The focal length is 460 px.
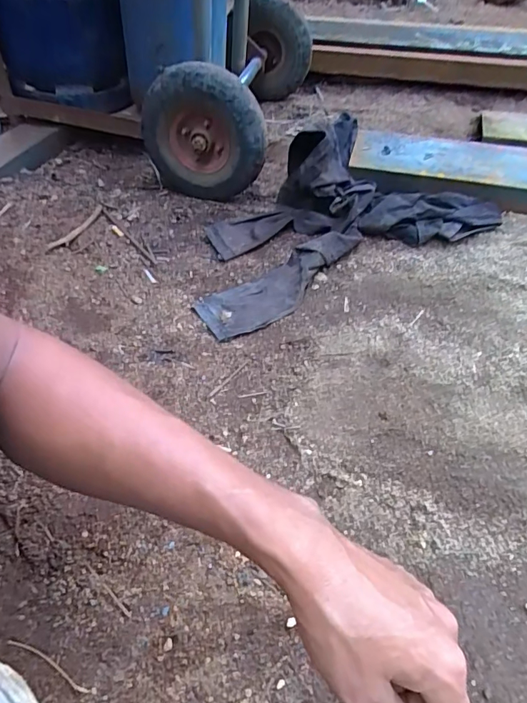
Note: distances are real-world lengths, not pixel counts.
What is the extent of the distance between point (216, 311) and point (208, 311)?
13 millimetres

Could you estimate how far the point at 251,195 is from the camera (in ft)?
3.185

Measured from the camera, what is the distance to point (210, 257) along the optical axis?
0.837m

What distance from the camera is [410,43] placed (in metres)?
1.380

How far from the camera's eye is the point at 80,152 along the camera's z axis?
42.02 inches

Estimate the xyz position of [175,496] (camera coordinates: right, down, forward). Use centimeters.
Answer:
(-5.2, 8.5, 27.2)

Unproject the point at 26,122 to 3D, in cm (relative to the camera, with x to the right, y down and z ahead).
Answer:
(-54.7, -52.7, 106.8)

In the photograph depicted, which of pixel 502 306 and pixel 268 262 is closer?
pixel 502 306

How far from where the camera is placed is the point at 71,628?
1.395 ft

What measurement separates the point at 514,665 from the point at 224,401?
40.1cm

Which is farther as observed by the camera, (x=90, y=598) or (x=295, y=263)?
(x=295, y=263)

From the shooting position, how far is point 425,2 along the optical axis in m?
2.144

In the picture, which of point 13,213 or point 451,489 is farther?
point 13,213

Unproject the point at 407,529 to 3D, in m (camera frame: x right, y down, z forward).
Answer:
(0.149, 0.185, 0.480)

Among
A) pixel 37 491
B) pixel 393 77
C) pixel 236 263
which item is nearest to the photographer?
pixel 37 491

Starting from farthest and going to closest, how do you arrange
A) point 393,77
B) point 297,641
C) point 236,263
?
point 393,77
point 236,263
point 297,641

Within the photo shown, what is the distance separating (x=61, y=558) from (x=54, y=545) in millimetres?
15

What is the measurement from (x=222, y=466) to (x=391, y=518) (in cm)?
28.3

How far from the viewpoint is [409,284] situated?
2.514 ft

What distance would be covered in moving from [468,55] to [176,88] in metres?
0.976

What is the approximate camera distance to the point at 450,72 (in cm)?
139.5

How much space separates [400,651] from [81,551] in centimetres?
34.8

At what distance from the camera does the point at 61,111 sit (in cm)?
103.7
